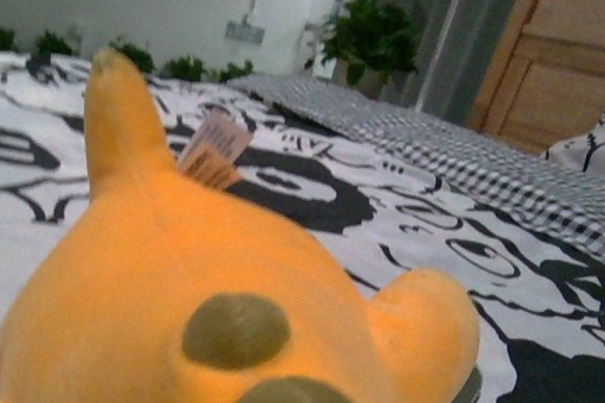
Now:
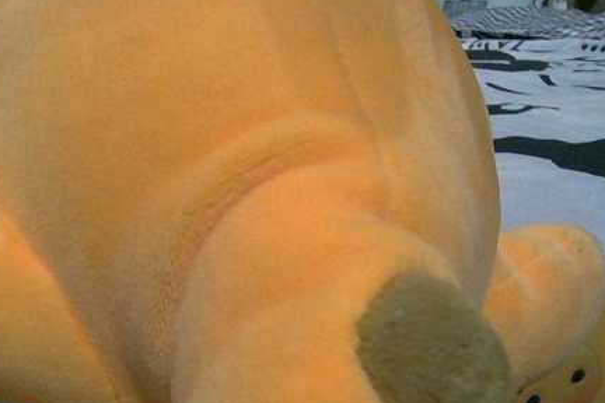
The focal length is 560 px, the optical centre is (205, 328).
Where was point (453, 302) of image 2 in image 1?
moved
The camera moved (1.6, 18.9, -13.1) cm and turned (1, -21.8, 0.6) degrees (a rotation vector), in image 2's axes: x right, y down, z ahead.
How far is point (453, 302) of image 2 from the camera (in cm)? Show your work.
Same point in image 1: it moved, so can't triangulate
Depth by eye: about 6.1 cm
